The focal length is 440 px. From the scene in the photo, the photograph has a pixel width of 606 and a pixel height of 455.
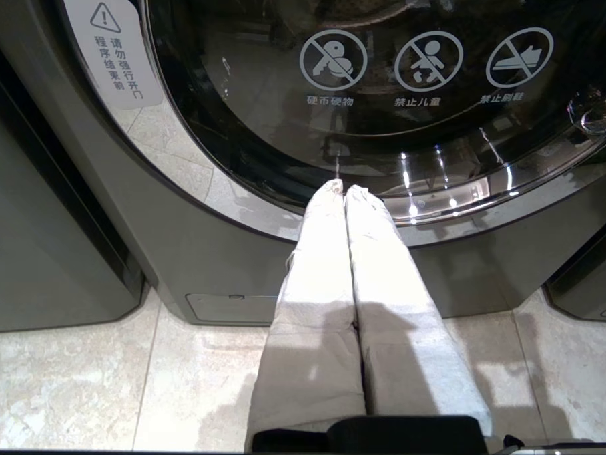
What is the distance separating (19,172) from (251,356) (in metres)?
0.47

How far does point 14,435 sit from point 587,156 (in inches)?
35.84

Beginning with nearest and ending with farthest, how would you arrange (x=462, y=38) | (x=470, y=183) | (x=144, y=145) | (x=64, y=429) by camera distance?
(x=462, y=38)
(x=144, y=145)
(x=470, y=183)
(x=64, y=429)

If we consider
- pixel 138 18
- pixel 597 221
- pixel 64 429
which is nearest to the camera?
pixel 138 18

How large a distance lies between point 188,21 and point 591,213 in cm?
51.2

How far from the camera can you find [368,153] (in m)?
0.43

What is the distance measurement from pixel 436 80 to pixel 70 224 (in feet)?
1.56

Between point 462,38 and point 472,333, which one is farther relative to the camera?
point 472,333

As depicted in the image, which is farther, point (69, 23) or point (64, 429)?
point (64, 429)

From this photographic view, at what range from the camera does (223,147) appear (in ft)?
1.33

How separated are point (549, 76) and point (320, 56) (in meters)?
0.20

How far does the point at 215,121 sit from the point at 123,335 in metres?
0.56

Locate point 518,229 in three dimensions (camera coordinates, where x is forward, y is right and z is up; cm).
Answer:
(54.7, 27.2, -0.2)

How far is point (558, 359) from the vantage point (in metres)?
0.77

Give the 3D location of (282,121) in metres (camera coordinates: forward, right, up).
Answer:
(0.400, -0.018, 0.097)

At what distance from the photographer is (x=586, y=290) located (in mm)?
728

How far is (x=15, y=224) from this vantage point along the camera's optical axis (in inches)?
20.50

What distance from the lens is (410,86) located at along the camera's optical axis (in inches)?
14.18

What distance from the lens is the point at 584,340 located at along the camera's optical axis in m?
0.79

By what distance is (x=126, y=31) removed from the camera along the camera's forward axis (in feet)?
0.99

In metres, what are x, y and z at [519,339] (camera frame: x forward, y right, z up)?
(0.791, 0.396, -0.203)

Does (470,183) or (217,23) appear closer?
(217,23)

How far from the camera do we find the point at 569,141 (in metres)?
0.42
